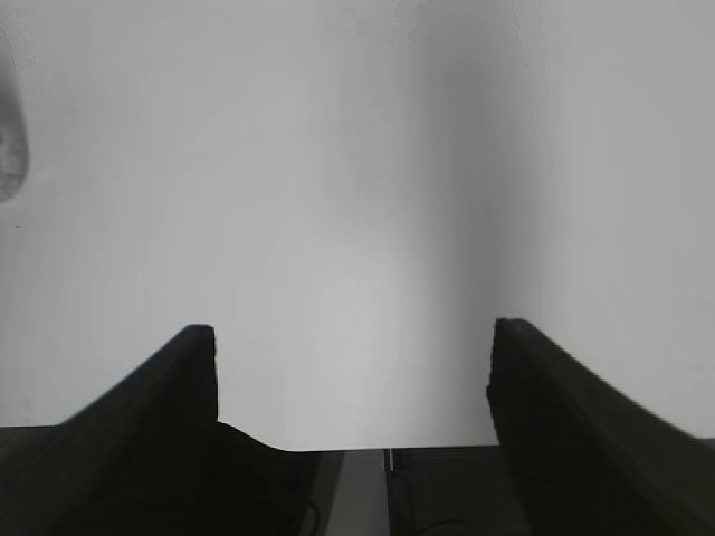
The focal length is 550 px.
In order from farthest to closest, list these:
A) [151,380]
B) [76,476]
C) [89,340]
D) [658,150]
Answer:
[89,340] > [658,150] > [151,380] > [76,476]

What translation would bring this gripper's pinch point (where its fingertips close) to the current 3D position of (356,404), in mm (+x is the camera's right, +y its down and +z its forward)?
(-1, 77, 238)

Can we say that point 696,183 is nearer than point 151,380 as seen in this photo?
No

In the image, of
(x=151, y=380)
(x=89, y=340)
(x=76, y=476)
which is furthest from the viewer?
(x=89, y=340)

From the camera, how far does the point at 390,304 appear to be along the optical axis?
0.35m

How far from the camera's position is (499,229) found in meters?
0.34

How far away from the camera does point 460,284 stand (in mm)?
344

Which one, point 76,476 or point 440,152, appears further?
point 440,152

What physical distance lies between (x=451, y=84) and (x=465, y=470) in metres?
0.86

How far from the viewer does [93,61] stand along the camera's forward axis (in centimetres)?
34.8

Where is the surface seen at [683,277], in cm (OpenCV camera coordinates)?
(19.4, 1.8, 33.3)

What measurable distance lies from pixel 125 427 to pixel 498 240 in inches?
11.33

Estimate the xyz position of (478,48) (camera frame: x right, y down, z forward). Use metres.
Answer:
(0.071, -0.119, 0.328)

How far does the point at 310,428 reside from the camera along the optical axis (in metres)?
0.36

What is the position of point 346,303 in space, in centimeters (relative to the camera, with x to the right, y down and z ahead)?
(-0.8, 3.6, 35.2)

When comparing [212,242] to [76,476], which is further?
[212,242]

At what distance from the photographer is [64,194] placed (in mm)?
359

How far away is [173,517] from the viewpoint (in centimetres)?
9.6

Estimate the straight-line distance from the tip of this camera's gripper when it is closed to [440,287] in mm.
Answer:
230

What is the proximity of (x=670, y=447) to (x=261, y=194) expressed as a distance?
0.987 feet

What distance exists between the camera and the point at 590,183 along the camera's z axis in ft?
1.09

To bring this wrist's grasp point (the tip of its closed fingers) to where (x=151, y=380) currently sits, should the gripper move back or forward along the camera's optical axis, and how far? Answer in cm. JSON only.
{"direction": "back", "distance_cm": 2.9}

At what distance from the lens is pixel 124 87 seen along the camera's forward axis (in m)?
0.35

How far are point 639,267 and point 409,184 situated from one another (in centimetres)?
14.8

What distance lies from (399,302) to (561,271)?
0.332ft

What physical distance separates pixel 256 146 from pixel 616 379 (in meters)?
0.27

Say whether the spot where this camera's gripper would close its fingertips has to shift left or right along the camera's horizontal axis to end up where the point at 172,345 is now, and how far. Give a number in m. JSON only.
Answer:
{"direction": "left", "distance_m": 0.035}
